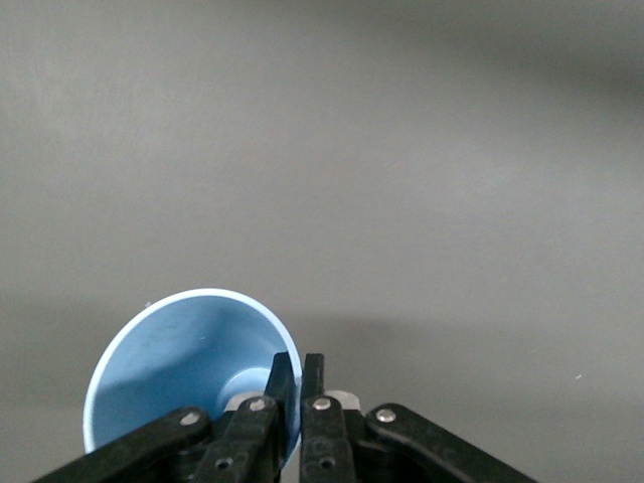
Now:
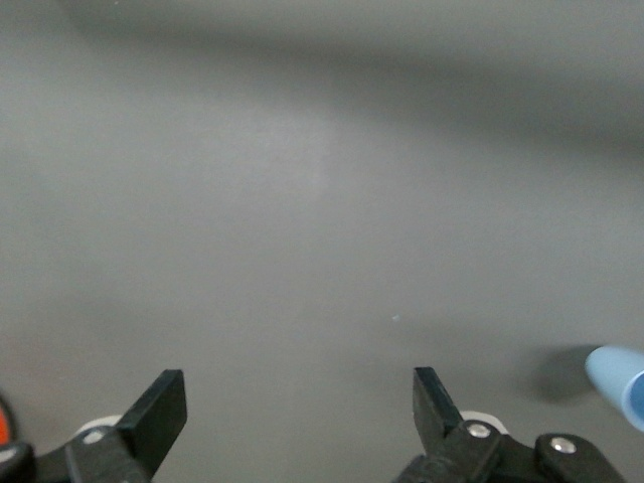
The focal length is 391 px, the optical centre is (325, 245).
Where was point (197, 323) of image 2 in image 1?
out of view
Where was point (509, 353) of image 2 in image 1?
[326, 345]
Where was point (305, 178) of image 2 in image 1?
out of view
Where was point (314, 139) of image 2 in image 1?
out of view
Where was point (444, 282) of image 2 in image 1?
[223, 240]
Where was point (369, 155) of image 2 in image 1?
[86, 24]
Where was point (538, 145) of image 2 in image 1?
[355, 33]
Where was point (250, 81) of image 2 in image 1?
out of view
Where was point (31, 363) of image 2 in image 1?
out of view
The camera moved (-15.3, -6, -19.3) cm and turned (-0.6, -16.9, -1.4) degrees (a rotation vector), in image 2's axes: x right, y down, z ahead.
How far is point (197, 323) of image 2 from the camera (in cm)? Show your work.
Match in image 1: out of view, so can't triangulate
Depth by eye ≈ 59.8 cm
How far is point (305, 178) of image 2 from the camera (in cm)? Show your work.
Match in image 1: out of view, so can't triangulate
Depth by eye ≈ 56.3 cm
